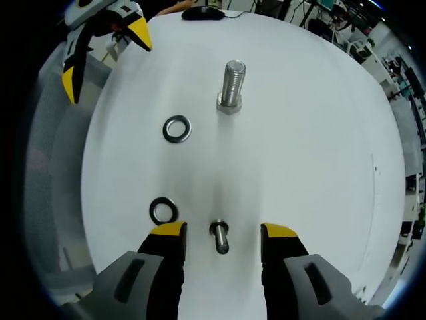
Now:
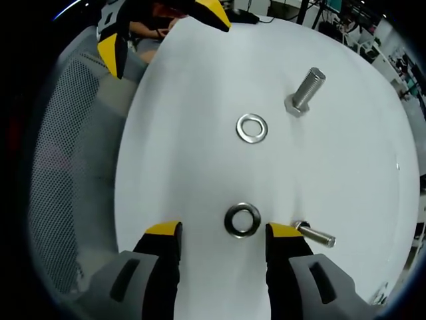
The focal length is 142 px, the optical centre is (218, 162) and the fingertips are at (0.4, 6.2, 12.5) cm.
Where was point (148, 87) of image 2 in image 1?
[109, 91]
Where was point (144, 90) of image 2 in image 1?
[106, 95]
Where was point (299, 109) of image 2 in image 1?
[227, 106]
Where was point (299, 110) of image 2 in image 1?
[229, 107]
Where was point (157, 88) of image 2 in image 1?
[113, 93]
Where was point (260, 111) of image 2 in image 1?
[188, 112]
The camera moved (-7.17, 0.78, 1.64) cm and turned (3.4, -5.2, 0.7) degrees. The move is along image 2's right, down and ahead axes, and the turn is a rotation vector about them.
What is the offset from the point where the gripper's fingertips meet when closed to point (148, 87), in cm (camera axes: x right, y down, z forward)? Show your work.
In image 1: (109, 91)
Lens distortion: too large to triangulate
Estimated depth ≈ 17.8 cm
Right of the camera ≈ -10.8 cm
Down from the camera ≈ -11.8 cm
Offset = (right, down, depth) − fingertips = (-10.8, -11.8, 17.8) − (0.4, 6.2, 12.5) = (-11.2, -18.0, 5.3) cm
Would closing now pinch that exact spot? no
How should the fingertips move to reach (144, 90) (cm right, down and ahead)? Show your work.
In image 1: (106, 95)
Lens distortion: too large to triangulate
Estimated depth ≈ 17.7 cm
Right of the camera ≈ -11.4 cm
Down from the camera ≈ -11.2 cm
Offset = (right, down, depth) − fingertips = (-11.4, -11.2, 17.7) − (0.4, 6.2, 12.5) = (-11.8, -17.4, 5.2) cm
Would closing now pinch that exact spot? no
